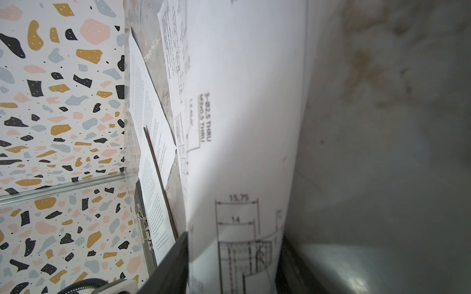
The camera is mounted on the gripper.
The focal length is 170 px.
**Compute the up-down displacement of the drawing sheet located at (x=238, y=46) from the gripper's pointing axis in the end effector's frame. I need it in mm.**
91 millimetres up

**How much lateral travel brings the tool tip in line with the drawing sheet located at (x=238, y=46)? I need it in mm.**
3 millimetres to the right

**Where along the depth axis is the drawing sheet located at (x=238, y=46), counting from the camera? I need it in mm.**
around 58 millimetres

